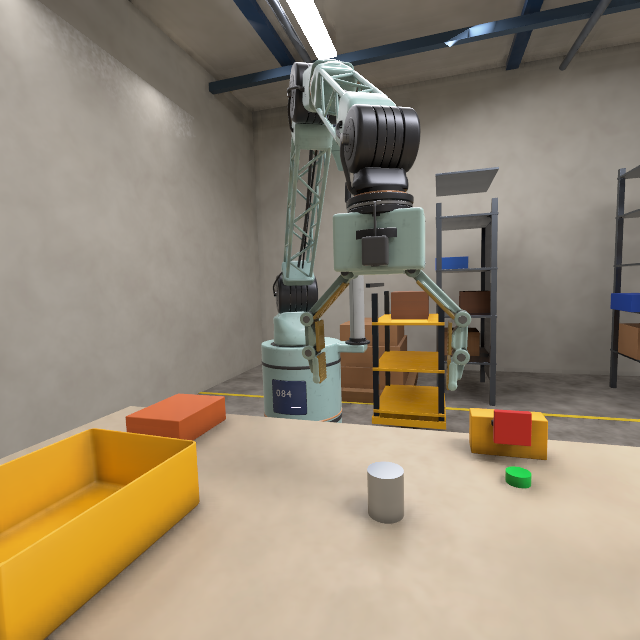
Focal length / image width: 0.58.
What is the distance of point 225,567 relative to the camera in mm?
458

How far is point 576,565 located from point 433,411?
89.06 inches

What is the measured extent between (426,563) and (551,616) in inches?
5.03

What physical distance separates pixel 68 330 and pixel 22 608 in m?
3.001

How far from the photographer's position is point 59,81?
280.6 cm

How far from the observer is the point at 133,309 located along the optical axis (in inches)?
137.06

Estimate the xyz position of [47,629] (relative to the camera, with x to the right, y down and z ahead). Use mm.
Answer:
(-264, 299, 370)

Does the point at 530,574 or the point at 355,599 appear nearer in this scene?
the point at 355,599

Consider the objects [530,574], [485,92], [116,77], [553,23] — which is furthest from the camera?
[485,92]

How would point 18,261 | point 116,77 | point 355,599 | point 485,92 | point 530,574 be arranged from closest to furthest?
point 355,599 < point 530,574 < point 18,261 < point 116,77 < point 485,92

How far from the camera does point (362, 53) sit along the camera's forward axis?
4.064 meters

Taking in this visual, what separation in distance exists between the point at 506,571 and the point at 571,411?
12.110 ft

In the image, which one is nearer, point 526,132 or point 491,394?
point 491,394

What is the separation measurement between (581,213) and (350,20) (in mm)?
3398

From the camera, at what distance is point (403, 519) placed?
0.540 meters

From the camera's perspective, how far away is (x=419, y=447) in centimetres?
77.2

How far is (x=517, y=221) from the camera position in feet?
15.754

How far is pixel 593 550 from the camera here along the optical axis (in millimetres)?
468

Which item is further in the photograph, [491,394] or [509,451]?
[491,394]

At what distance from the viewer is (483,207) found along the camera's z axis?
490.1 cm

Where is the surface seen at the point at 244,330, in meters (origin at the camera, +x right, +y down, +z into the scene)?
(-1.079, 0.150, 5.465)

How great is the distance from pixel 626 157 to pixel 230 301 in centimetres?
504.6

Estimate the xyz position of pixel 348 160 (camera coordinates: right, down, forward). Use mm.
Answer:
(39, -216, 519)
